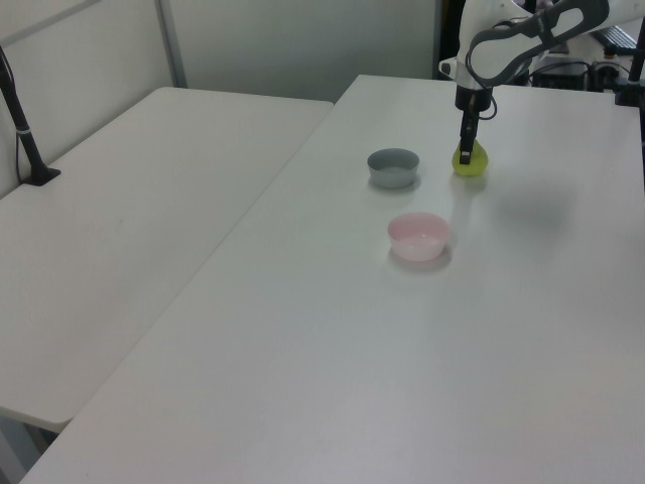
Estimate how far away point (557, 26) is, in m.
1.002
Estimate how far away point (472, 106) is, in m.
1.274
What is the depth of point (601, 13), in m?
0.961
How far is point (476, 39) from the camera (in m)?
1.110
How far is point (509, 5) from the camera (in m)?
1.147
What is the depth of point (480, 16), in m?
1.160
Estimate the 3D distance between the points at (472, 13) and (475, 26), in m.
0.025
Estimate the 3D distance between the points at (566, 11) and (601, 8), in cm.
5.1
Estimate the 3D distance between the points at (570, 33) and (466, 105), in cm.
30.4
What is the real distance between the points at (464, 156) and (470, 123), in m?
0.080
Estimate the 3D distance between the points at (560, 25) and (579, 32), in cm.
3.2
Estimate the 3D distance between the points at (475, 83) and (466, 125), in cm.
9.6
